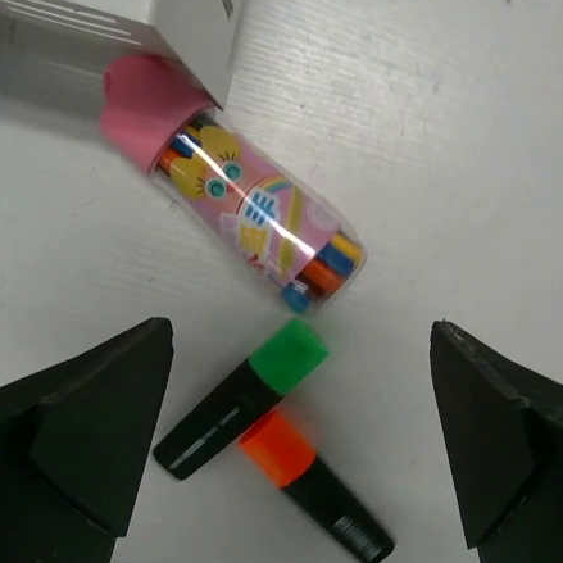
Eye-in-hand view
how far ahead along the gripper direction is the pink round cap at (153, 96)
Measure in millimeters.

99 mm.

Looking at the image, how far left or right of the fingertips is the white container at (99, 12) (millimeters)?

44 mm left.

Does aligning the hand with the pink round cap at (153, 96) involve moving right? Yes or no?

No.

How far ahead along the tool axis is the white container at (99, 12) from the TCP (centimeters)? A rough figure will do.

3 cm.

